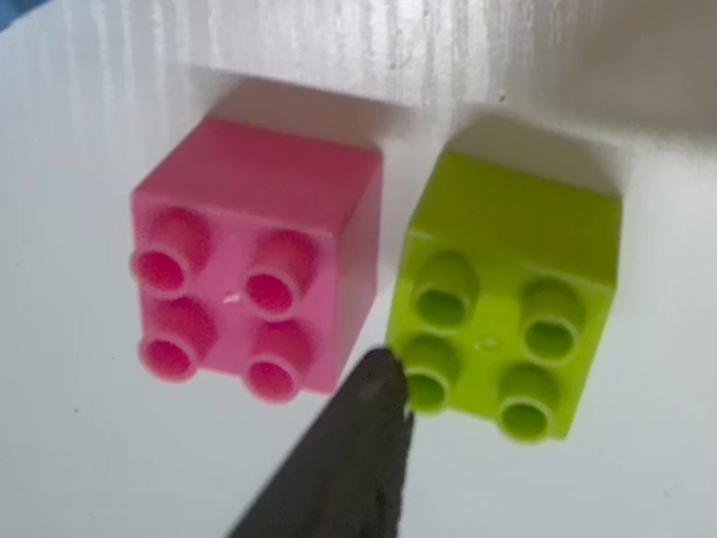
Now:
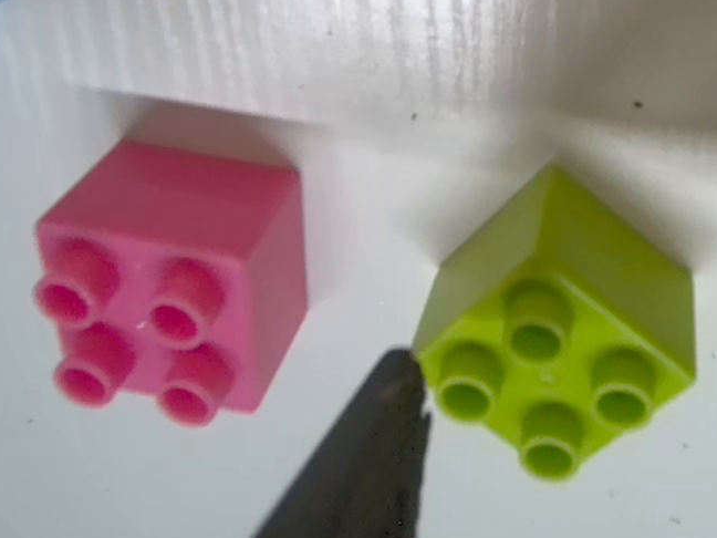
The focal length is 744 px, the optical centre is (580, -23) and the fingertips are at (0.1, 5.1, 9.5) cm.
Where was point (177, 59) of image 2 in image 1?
[271, 36]
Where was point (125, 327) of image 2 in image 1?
[211, 301]
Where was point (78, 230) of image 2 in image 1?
[176, 200]
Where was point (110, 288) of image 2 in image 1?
[202, 260]
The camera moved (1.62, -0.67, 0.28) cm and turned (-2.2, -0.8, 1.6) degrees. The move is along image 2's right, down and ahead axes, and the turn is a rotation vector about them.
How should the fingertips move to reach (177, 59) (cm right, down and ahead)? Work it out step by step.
Same point in image 1: (271, 36)
Lens distortion: small
Corrected for the turn = (271, 36) rotated by (2.2, 0.8, -1.6) degrees = (285, 15)
Disparity in x = 285 − 177 = 108 px
Pixels from centre = 285 − 580 = -295 px
Depth = (focal length × move right − pixels from centre × move ahead) ÷ disparity = (744 × 1.62 − (-295) × 0.28) ÷ 108 = (1205.28 − (-82.6)) ÷ 108 = 1287.88 ÷ 108 = 11.9 cm
Right of the camera = (x − centre x) × depth ÷ focal length = (177 − 580) × 11.9 ÷ 744 = -6.4 cm
Down from the camera = (y − centre y) × depth ÷ focal length = (59 − (-23)) × 11.9 ÷ 744 = 1.3 cm
From the fingertips = (right, down, depth) − fingertips = (-6.4, 1.3, 11.9) − (0.1, 5.1, 9.5) = (-6.5, -3.8, 2.4) cm
Between the fingers? no
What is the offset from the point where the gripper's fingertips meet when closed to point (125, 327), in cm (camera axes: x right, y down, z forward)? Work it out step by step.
Same point in image 1: (211, 301)
Lens distortion: small
Corrected for the turn = (211, 301) rotated by (2.2, 0.8, -1.6) degrees = (238, 275)
Disparity in x = 238 − 125 = 113 px
Pixels from centre = 238 − 580 = -342 px
Depth = (focal length × move right − pixels from centre × move ahead) ÷ disparity = (744 × 1.62 − (-342) × 0.28) ÷ 113 = (1205.28 − (-95.76)) ÷ 113 = 1301.04 ÷ 113 = 11.5 cm
Right of the camera ≈ -7.0 cm
Down from the camera ≈ 5.1 cm
From the fingertips = (right, down, depth) − fingertips = (-7.0, 5.1, 11.5) − (0.1, 5.1, 9.5) = (-7.1, 0.0, 2.0) cm
Between the fingers? no
